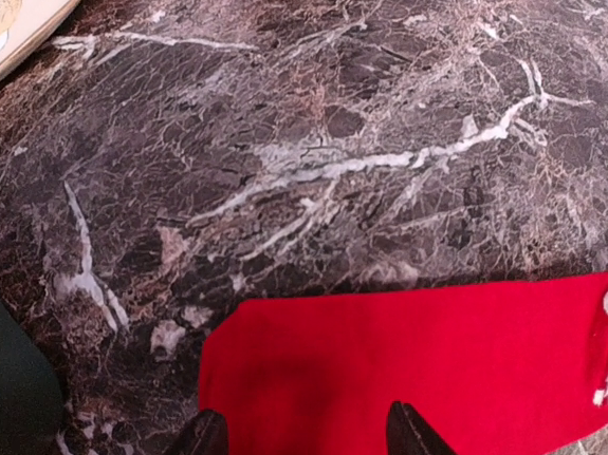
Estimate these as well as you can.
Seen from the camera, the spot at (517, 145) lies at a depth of 0.15 metres.
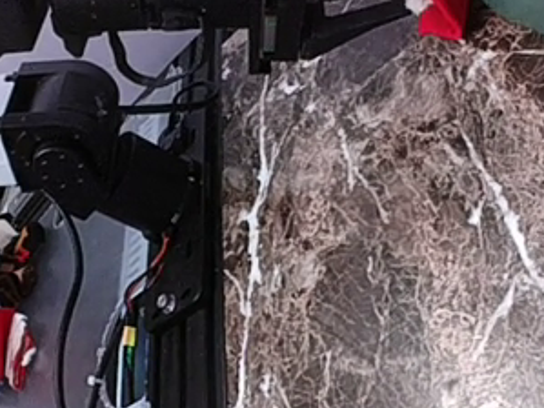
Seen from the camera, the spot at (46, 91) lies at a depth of 0.38 metres.
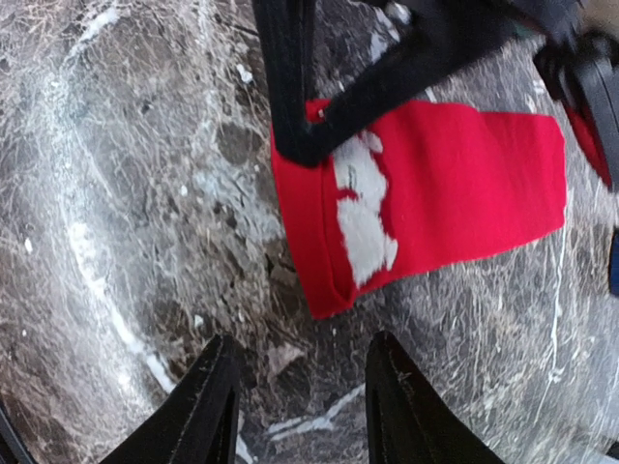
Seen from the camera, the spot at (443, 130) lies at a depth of 0.14 metres.
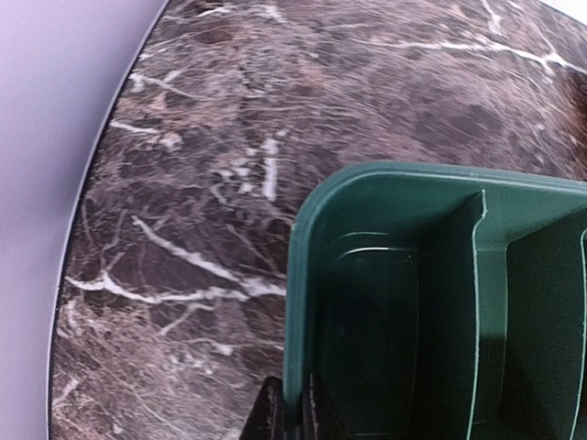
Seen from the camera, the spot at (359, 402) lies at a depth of 0.15 metres.
